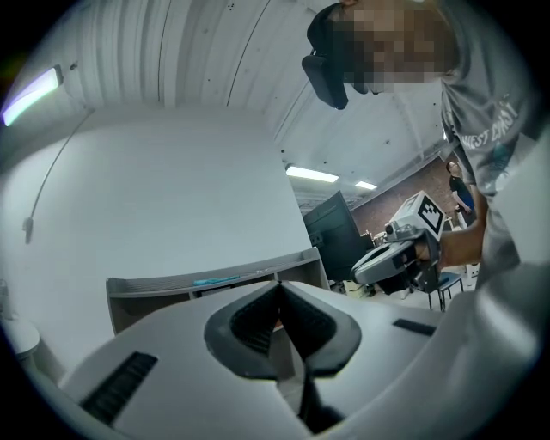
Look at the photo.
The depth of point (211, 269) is 0.51 meters.
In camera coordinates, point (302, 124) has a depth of 1.55 meters.
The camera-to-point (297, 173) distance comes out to 1.88 meters.
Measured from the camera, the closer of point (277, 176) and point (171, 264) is point (171, 264).
